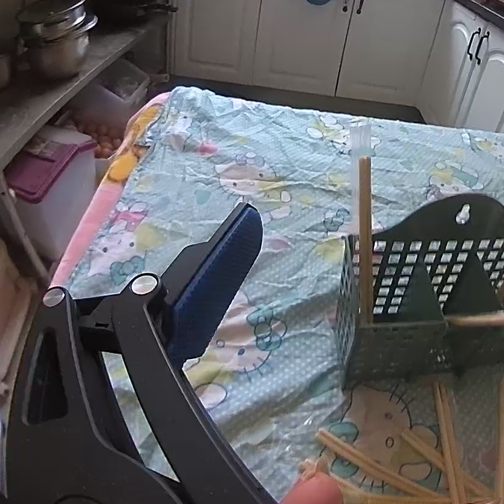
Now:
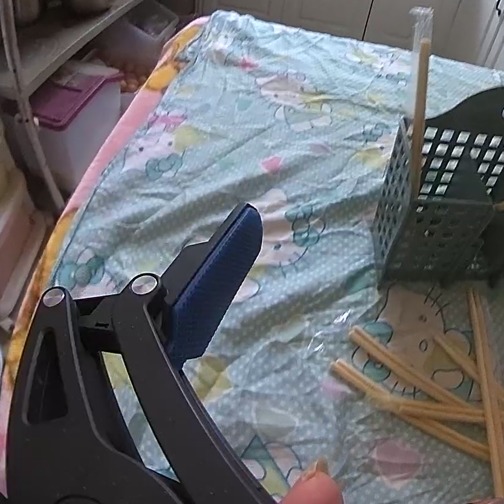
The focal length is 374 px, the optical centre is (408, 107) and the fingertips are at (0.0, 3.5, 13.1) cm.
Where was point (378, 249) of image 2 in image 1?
[340, 350]
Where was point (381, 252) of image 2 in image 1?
[343, 355]
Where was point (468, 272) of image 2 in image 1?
[433, 366]
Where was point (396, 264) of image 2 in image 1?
[357, 369]
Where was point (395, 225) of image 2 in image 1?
[349, 338]
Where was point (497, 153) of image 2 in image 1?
[454, 255]
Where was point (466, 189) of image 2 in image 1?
[422, 297]
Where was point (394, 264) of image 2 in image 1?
[354, 370]
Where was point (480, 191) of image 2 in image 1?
[433, 304]
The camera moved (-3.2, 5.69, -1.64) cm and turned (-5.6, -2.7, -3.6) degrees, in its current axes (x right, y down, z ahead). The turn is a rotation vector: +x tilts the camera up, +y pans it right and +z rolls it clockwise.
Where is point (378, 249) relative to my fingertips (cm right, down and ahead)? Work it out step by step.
Same point in image 1: (340, 350)
Lens distortion: too large to triangulate
Estimated depth ≈ 29.9 cm
Right of the camera ≈ -2.5 cm
Down from the camera ≈ 12.1 cm
From the fingertips = (right, down, depth) - fingertips = (-2.5, 12.1, 29.9) - (0.0, 3.5, 13.1) = (-2.5, 8.6, 16.8) cm
Would closing now pinch that exact spot? no
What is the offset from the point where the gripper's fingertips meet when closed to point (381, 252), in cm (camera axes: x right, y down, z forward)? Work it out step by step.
Same point in image 1: (343, 355)
Lens distortion: too large to triangulate
Estimated depth ≈ 28.8 cm
Right of the camera ≈ -2.2 cm
Down from the camera ≈ 11.9 cm
From the fingertips = (right, down, depth) - fingertips = (-2.2, 11.9, 28.8) - (0.0, 3.5, 13.1) = (-2.2, 8.4, 15.7) cm
Would closing now pinch that exact spot? no
